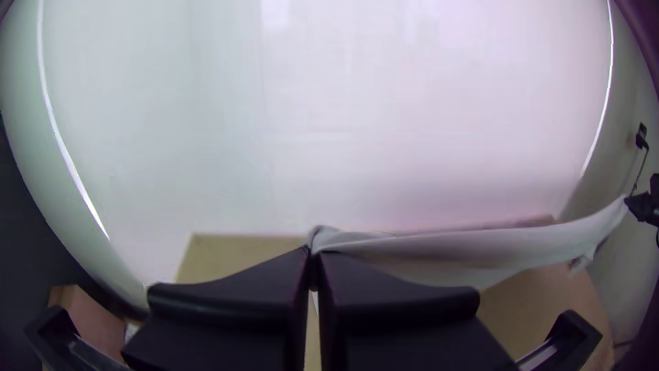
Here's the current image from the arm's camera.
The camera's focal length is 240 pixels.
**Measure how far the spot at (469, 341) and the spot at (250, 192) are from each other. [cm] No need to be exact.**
Approximately 48 cm.

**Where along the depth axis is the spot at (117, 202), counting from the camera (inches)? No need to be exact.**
Approximately 19 in.

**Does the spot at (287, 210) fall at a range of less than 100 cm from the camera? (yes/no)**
Yes.

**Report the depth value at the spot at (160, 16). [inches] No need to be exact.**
Approximately 10 in.

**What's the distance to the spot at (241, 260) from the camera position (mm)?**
Approximately 482 mm.

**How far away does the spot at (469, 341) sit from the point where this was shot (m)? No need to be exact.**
Approximately 0.03 m.

